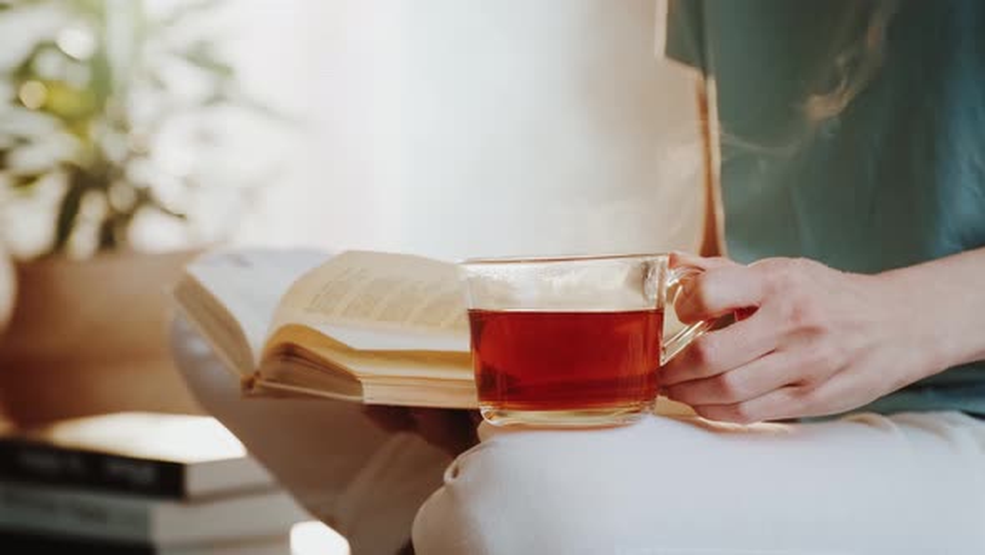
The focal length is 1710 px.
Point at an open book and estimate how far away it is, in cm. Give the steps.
Location: (334, 325)
Edge pixels: (174, 295), (468, 348)
Apparent size = sqrt((468 - 174)^2 + (348 - 295)^2) = 299 px
Physical size: about 16.9 cm
Depth = focal length * physical size / apparent size = 1710 * 16.9 / 299 = 96.7 cm
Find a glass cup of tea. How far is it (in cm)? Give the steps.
Location: (573, 335)
Edge pixels: (473, 351), (707, 325)
Apparent size = sqrt((707 - 473)^2 + (351 - 325)^2) = 235 px
Physical size: about 11.4 cm
Depth = focal length * physical size / apparent size = 1710 * 11.4 / 235 = 83.0 cm
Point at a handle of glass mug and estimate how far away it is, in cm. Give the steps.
Location: (670, 301)
Edge pixels: (676, 355), (683, 266)
Apparent size = sqrt((683 - 676)^2 + (355 - 266)^2) = 89 px
Physical size: about 4.5 cm
Depth = focal length * physical size / apparent size = 1710 * 4.5 / 89 = 86.5 cm
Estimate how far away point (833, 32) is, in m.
1.122
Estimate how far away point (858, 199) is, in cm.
107.9
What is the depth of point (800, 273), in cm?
84.0
